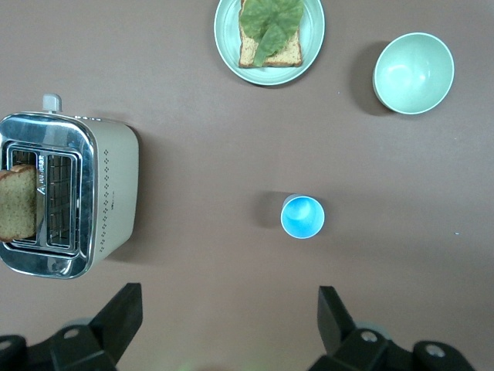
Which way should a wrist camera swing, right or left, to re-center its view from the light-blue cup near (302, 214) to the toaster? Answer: left
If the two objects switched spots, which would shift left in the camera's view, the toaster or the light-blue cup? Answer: the light-blue cup
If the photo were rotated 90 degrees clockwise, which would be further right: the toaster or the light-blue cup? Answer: the toaster
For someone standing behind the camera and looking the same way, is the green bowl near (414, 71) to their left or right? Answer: right
